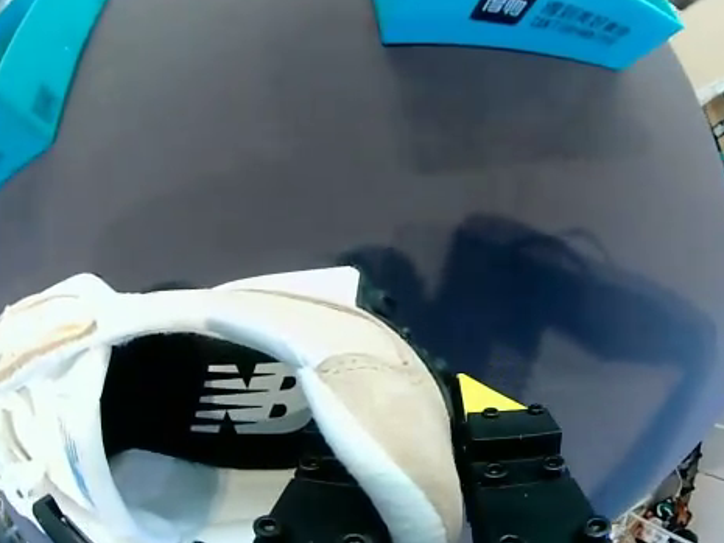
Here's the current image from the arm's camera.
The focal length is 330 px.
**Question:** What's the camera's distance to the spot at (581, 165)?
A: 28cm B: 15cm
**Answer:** A

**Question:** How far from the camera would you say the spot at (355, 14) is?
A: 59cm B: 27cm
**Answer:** B

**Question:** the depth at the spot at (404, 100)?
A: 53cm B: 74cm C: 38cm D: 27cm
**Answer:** D

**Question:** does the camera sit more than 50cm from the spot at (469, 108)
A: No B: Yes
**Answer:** A

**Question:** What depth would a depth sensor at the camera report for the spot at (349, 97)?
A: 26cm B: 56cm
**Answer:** A

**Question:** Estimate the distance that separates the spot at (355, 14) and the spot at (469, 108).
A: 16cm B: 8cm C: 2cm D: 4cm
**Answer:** A

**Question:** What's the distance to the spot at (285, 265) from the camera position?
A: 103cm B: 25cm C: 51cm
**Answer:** B

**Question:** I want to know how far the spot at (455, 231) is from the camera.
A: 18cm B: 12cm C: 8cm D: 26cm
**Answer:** D

